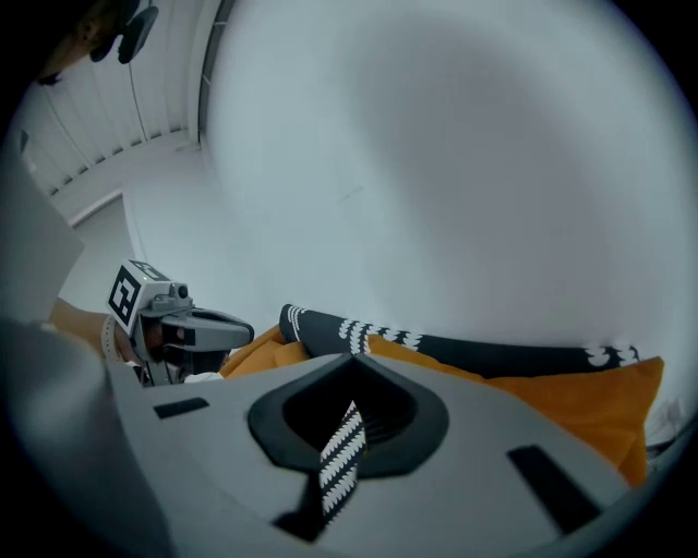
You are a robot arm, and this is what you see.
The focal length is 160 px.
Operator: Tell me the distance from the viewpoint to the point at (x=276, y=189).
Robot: ~0.568 m
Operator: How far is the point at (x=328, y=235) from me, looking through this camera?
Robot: ~0.479 m
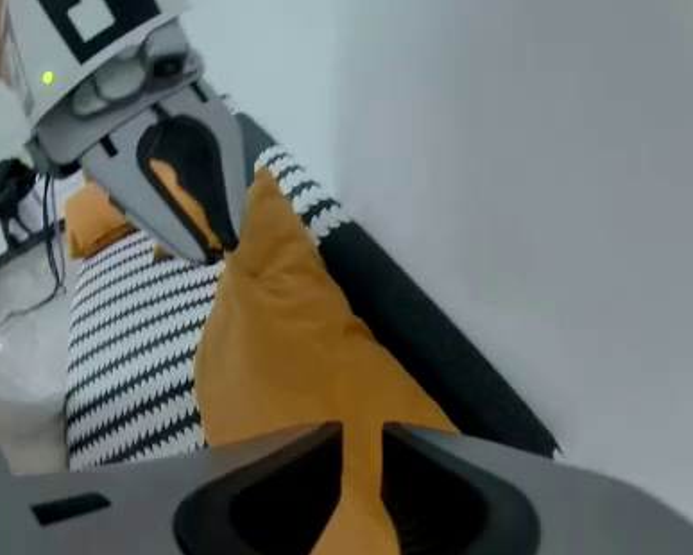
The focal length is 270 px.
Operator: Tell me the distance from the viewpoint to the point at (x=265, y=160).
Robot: ~0.518 m
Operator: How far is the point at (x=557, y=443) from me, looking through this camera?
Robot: ~0.176 m
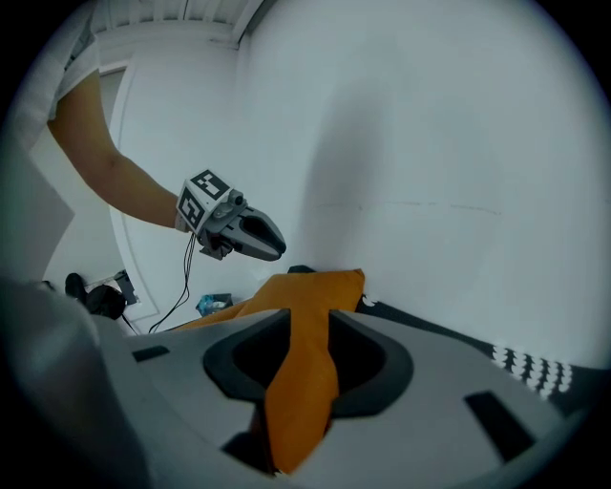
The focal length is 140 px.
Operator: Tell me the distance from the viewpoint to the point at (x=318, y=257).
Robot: ~0.604 m
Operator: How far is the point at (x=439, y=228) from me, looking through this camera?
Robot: ~0.263 m
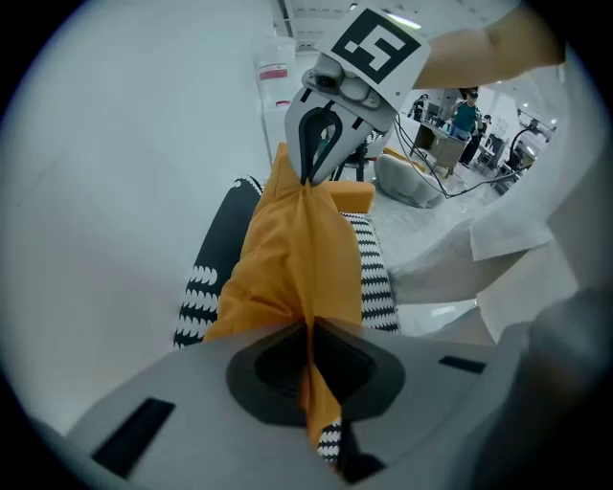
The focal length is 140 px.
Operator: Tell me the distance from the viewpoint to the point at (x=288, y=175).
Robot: ~0.180 m
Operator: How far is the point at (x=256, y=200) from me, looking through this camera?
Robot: ~0.597 m
